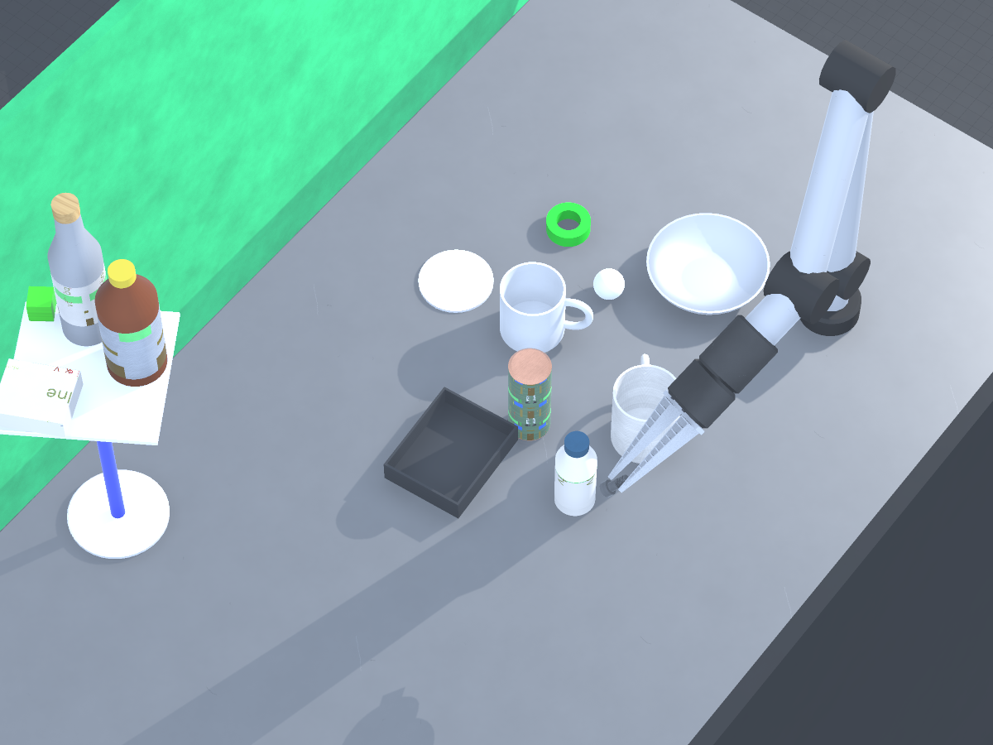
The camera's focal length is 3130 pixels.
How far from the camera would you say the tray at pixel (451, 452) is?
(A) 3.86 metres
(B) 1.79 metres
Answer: A
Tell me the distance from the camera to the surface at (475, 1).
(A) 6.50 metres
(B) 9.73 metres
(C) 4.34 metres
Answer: C
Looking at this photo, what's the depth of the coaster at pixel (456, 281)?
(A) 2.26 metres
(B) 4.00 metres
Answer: B
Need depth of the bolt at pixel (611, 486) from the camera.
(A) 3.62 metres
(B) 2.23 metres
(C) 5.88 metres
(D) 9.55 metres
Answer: A
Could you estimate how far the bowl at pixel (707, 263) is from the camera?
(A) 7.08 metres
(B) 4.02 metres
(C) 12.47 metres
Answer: B
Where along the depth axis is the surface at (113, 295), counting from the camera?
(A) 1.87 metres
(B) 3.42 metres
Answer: B
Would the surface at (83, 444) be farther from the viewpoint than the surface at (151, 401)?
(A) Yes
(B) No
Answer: A
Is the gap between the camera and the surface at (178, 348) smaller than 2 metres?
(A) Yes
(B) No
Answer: B
